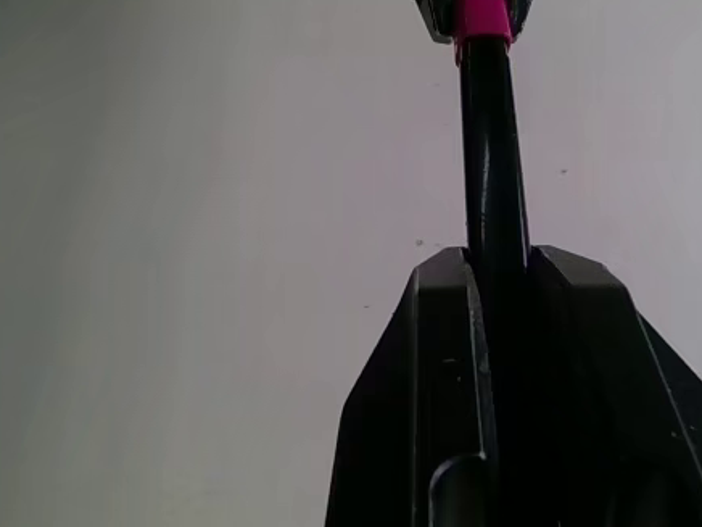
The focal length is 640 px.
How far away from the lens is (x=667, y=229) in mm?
203

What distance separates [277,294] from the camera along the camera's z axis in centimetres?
18.4

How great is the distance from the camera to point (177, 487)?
0.162 m

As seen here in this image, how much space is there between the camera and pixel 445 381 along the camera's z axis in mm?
64

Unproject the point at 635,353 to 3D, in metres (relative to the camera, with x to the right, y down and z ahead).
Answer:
(0.029, 0.009, 0.063)

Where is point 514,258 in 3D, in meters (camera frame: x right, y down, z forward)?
(0.023, -0.001, 0.087)

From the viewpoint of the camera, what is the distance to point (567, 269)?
0.255 feet

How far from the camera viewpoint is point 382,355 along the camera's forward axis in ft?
0.239

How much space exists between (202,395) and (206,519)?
0.030 metres

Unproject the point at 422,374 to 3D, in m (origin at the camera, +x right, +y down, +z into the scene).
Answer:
(0.007, 0.011, 0.065)

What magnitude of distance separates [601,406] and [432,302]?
0.023m

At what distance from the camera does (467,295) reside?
76mm

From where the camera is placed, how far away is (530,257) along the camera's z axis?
0.291 ft

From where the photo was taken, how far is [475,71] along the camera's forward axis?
0.329 feet
